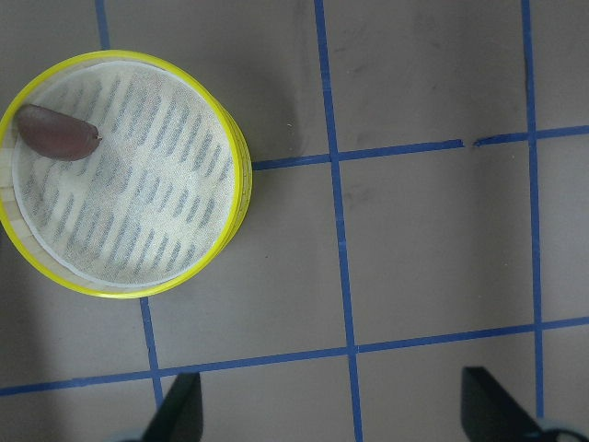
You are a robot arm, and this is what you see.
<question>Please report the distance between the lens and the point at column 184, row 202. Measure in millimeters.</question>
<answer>Around 412 millimeters.</answer>
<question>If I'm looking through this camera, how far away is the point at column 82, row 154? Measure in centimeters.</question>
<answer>Around 38.5 centimeters.</answer>
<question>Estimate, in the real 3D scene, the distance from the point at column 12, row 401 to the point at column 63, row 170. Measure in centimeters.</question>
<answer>Around 32.6 centimeters.</answer>
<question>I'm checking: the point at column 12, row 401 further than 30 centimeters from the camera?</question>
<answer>Yes.</answer>
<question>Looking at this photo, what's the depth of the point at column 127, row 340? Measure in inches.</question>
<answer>Around 20.4 inches.</answer>
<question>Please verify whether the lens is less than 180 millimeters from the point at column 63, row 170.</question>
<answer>No.</answer>
